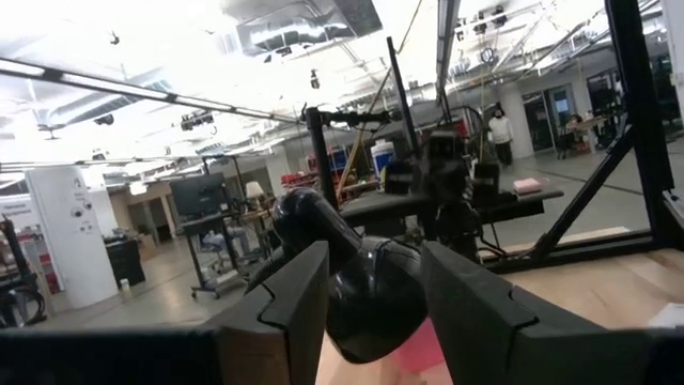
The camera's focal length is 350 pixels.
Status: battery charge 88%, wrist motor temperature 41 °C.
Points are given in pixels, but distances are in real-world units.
What's the distance between point (404,367) and point (559,143)? Use a full sentence. The segment joining point (404,367) and point (559,143) has a length of 5.55m.
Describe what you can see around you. A glossy black, rounded object is right in front of my two dark gripper fingers, above a light tabletop with something pink on it. Beyond it is a large open workshop with black metal framing, a screen on a wheeled stand and cluttered work areas. Bright lights and exposed ductwork run across the ceiling, and a person in a light top stands in the background.
Compute the depth of the lamp seen at (359,279) in camera coordinates. Use a full sentence. In this image, the depth of the lamp seen at (359,279) is roughly 0.31m.
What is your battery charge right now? It is at 88%.
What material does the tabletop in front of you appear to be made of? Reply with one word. Wood
how far is it point (484,344) to point (58,140)
Use a full sentence. The distance from point (484,344) to point (58,140) is 5.99m.
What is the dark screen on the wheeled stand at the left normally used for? It is normally used for displaying information or images from a computer.
Length of the straight line joining point (57,137) and the lamp seen at (359,279)? Use a full sentence. Point (57,137) and the lamp seen at (359,279) are 5.82m apart.
